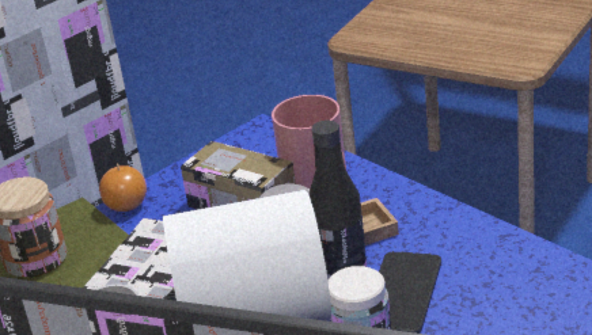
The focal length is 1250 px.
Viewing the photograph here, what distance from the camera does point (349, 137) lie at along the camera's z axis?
250.6 cm

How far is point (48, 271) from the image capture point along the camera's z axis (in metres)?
1.57

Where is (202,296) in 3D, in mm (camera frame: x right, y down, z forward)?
(-63, 88, 843)

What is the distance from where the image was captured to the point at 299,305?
85.7 cm

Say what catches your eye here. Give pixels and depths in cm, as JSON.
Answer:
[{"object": "phone", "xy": [409, 288], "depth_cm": 145.1}, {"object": "box", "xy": [231, 175], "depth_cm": 159.4}, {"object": "bottle", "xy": [336, 202], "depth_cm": 136.5}, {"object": "jar", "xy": [26, 227], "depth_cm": 152.1}]

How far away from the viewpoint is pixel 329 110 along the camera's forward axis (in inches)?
64.76

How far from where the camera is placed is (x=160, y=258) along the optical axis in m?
1.55

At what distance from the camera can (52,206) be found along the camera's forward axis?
5.070 feet

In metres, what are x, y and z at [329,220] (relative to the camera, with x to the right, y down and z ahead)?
(0.037, 0.058, 1.374)

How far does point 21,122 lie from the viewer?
8.565 ft

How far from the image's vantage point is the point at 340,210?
136.8cm
